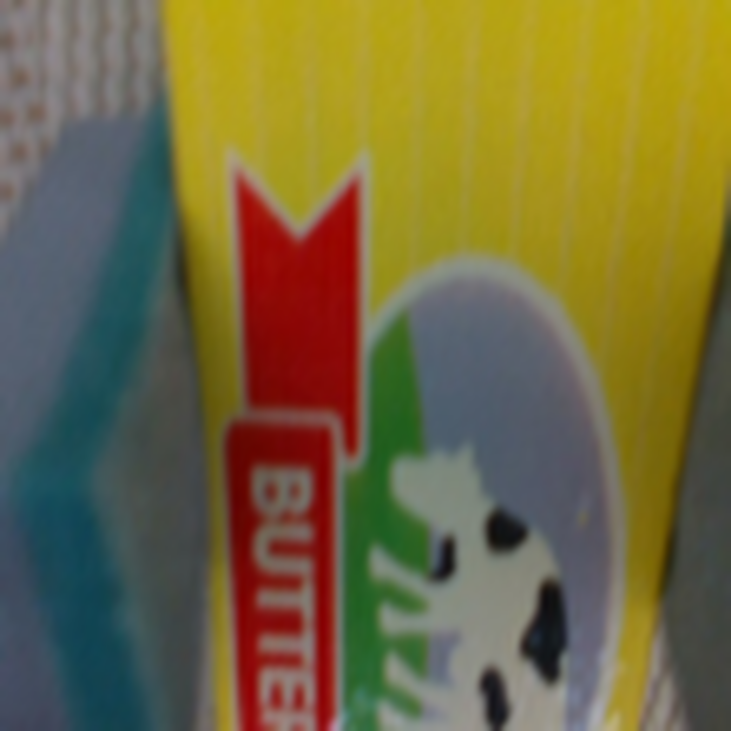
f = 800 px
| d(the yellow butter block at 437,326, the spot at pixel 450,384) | 0.4 cm |
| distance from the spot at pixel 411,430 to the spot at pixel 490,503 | 0.8 cm |
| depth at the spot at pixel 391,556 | 6.9 cm |
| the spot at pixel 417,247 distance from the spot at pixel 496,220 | 0.6 cm |
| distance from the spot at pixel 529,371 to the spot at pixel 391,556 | 1.7 cm |
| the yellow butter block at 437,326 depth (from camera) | 6.3 cm |
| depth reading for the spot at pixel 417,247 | 6.1 cm |
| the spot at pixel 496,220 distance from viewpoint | 6.0 cm |
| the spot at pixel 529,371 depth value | 6.4 cm |
